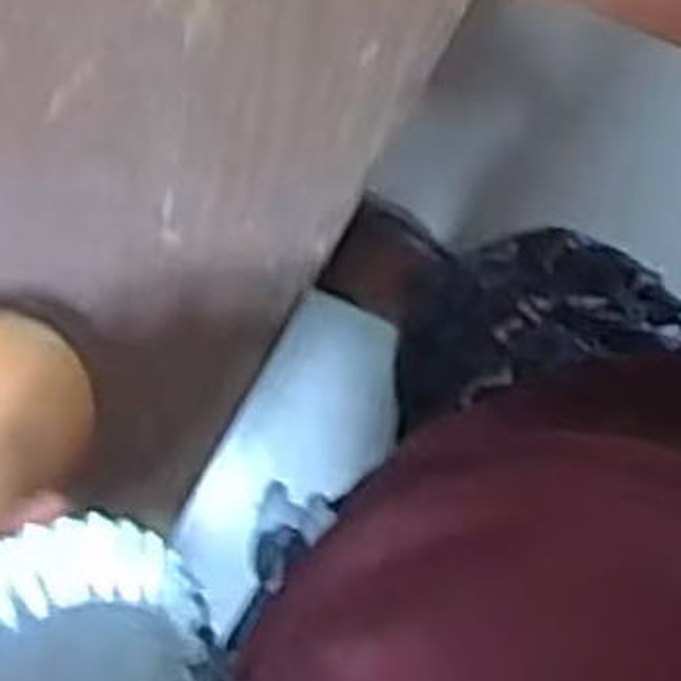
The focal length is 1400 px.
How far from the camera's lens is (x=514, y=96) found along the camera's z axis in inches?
51.77

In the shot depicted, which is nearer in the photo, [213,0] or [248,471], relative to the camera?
[213,0]

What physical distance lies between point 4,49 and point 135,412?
176 millimetres

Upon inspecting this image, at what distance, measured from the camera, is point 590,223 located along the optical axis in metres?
1.301

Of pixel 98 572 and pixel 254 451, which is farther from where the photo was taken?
pixel 254 451

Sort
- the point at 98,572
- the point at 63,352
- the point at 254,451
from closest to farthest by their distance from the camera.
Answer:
the point at 98,572
the point at 63,352
the point at 254,451

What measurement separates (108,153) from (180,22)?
0.223 feet

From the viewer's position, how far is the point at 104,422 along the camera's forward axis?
0.637 metres

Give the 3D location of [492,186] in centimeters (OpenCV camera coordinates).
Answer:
(14.5, -14.8, 134.0)

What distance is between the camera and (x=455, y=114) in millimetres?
1331

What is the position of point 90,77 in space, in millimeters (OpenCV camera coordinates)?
(-113, -119, 621)

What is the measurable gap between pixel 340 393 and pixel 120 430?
610mm

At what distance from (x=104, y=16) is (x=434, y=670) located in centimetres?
35.9

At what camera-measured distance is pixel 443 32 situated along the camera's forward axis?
621mm

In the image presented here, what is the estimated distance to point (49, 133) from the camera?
0.620 metres

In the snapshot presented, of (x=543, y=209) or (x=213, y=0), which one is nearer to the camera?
(x=213, y=0)

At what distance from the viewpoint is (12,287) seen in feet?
2.038

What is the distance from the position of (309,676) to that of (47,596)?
10.4cm

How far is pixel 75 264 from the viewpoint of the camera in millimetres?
626

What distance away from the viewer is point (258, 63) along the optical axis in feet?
2.053

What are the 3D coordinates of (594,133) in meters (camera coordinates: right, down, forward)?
(0.231, -0.190, 1.290)

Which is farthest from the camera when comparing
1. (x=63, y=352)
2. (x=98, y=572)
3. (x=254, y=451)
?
(x=254, y=451)

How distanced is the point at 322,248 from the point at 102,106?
120 mm
